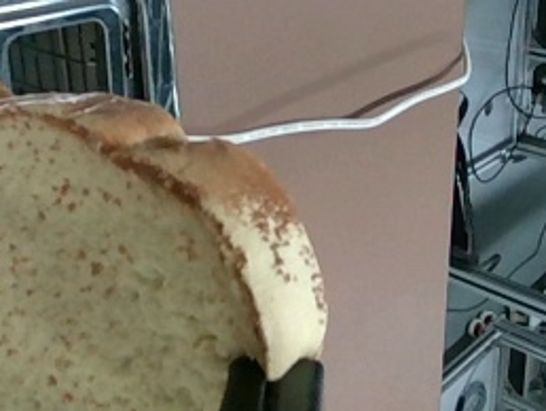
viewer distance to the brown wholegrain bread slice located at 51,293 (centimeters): 20.1
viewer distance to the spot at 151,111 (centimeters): 19.0
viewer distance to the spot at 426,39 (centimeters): 73.0
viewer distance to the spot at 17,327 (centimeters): 21.3
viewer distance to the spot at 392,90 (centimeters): 71.4
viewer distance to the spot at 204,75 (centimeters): 55.4
